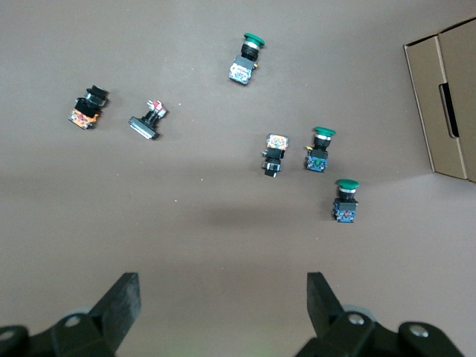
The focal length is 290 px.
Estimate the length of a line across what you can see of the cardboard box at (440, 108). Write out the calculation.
True span ≈ 23.8 cm
Edge pixels: (440, 32), (440, 172)
Span in pixels = 172 − 32 = 140 px
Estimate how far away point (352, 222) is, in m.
0.54
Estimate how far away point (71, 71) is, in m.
0.52
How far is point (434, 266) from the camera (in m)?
0.59
